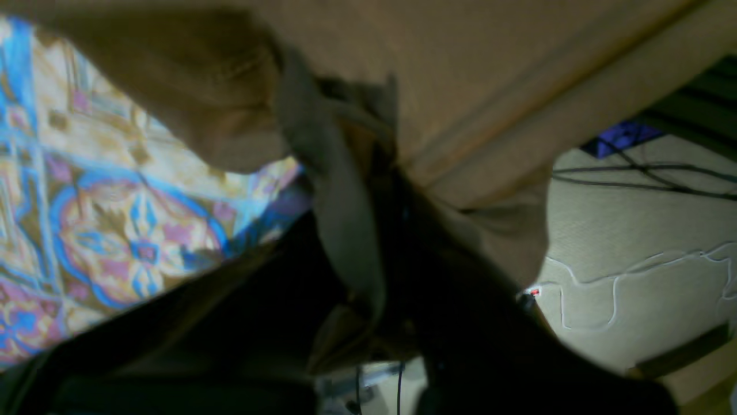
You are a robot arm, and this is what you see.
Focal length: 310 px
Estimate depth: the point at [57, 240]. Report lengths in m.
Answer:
0.160 m
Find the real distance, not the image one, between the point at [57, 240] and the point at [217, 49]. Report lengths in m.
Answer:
0.138 m
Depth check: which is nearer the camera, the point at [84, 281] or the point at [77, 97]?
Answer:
The point at [77, 97]
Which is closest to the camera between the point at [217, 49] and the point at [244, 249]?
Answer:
The point at [217, 49]
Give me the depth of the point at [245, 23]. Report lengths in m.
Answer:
0.112 m
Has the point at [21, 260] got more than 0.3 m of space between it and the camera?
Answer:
No
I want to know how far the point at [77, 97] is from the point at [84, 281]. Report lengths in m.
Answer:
0.104 m
